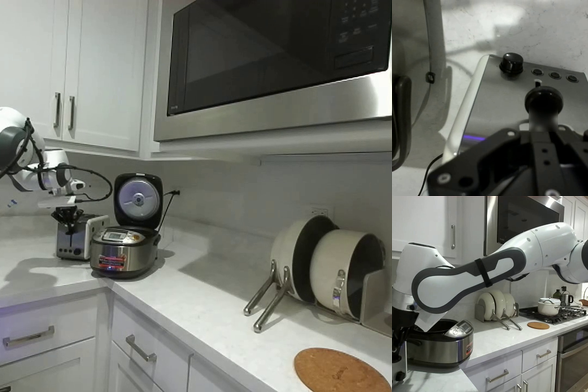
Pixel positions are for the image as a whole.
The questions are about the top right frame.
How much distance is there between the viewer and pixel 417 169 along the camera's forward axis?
543 mm

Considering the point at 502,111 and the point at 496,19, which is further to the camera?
the point at 496,19

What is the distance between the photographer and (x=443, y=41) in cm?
28.6

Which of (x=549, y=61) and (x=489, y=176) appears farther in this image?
(x=549, y=61)

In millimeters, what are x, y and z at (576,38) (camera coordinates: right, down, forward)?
(114, -79, 259)

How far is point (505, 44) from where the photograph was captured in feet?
0.908

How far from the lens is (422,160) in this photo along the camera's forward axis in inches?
20.11

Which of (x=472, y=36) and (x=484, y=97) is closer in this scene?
(x=484, y=97)

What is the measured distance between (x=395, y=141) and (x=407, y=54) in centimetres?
9.7

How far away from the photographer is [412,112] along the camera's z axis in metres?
0.240

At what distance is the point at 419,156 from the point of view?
0.500 metres

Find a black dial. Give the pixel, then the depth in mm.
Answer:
(512, 63), 229 mm

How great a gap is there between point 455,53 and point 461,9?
0.064 meters

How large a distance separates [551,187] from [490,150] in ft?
0.130

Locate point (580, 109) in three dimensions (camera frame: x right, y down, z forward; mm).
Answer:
(95, 12, 205)

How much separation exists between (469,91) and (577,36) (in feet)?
0.533

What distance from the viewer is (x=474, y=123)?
0.584 ft

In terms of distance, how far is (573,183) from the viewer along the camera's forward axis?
8.3cm
